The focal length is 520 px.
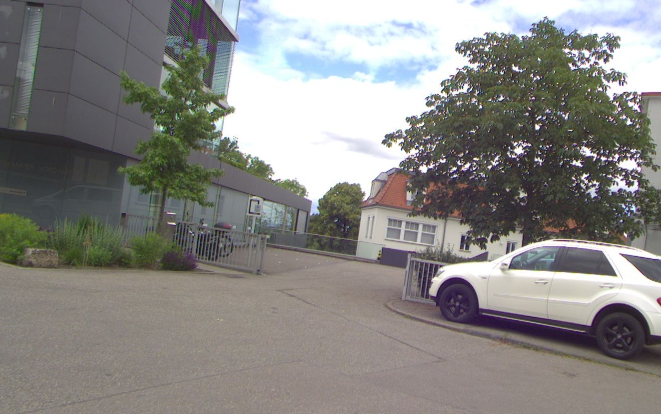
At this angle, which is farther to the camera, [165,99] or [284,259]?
[284,259]

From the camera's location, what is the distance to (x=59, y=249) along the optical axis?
1283 cm

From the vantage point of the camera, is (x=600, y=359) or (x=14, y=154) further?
(x=14, y=154)

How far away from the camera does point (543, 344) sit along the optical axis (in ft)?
26.9

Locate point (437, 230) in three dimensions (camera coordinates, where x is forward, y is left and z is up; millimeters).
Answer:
(39915, -8442, -1801)

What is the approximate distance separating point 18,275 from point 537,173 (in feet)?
35.8

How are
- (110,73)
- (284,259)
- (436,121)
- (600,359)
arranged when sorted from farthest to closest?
(284,259)
(110,73)
(436,121)
(600,359)

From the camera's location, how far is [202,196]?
13189 millimetres

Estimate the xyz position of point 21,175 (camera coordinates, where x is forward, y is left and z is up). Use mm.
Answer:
(18292, 9778, 928)

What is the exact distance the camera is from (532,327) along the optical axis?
10021mm

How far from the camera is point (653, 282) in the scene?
25.1 ft

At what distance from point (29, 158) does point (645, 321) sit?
18.3 metres

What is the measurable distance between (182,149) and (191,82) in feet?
6.25

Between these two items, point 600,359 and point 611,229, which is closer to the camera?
point 600,359

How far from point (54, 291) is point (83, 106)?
8.42 meters

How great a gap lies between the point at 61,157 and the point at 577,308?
53.9ft

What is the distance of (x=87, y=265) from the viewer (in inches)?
471

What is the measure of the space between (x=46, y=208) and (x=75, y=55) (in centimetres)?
583

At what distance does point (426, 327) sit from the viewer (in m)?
9.00

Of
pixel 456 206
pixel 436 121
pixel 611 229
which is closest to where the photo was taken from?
pixel 611 229

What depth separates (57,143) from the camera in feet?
54.6

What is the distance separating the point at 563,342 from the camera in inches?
338

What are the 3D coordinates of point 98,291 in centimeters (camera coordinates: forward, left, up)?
(864, 357, -128)
